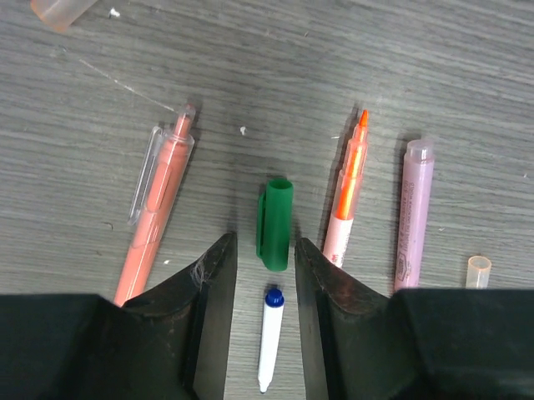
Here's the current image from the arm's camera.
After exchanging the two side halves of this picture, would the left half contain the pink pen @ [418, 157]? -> yes
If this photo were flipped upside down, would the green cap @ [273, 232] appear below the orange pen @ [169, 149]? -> no
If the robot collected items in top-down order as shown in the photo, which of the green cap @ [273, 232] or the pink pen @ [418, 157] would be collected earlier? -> the pink pen
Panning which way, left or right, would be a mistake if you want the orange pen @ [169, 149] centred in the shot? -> right
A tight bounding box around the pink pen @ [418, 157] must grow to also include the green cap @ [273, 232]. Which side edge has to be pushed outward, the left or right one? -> left
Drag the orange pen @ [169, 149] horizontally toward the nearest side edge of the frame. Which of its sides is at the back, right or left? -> right
